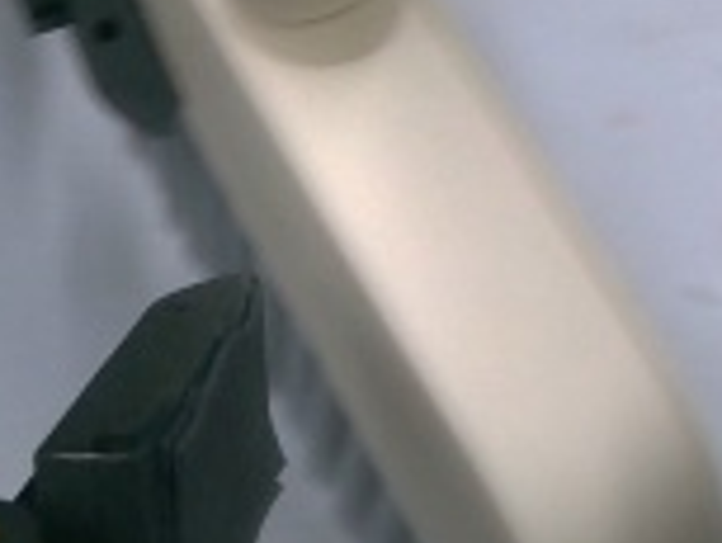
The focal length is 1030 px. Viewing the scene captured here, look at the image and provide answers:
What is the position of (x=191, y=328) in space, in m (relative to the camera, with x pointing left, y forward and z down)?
(0.014, 0.090, 0.005)

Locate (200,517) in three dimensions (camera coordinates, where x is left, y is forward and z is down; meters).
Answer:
(0.012, 0.079, 0.019)

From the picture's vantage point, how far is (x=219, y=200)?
251 millimetres

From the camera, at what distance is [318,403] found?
8.50 inches

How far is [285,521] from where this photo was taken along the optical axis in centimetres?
20.1

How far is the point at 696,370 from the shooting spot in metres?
0.224

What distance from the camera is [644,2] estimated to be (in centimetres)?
30.2

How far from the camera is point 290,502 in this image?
0.204 meters

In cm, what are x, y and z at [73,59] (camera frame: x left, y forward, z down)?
(7.5, 28.1, -5.6)

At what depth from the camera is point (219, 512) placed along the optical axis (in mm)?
83

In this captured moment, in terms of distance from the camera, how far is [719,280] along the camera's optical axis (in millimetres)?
239

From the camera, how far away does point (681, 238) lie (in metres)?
0.247
